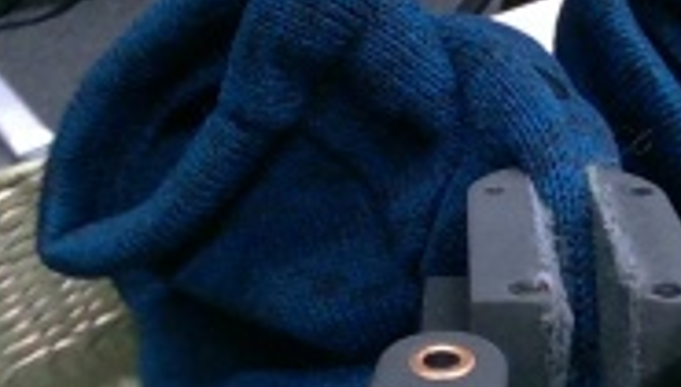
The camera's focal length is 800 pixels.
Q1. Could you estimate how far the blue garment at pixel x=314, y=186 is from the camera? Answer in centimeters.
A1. 14.0 centimeters

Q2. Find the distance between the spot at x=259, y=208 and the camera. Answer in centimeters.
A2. 14.2 centimeters

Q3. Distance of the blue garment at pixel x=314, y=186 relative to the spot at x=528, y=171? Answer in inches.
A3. 1.5 inches

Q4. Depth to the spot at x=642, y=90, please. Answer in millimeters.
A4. 137 millimeters

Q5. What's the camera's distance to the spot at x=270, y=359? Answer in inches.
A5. 6.4 inches

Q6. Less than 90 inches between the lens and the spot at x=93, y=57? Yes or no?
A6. Yes

